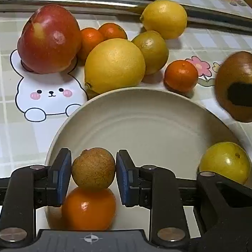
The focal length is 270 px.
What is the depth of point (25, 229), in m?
0.06
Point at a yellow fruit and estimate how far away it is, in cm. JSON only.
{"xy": [225, 162], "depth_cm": 19.9}
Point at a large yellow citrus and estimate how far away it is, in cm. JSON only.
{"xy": [115, 66], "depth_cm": 24.1}
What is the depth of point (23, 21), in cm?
31.6
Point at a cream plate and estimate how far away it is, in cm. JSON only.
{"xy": [144, 115], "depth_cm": 25.3}
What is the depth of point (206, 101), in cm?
30.3
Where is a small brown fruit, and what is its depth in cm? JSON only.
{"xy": [94, 168], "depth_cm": 14.3}
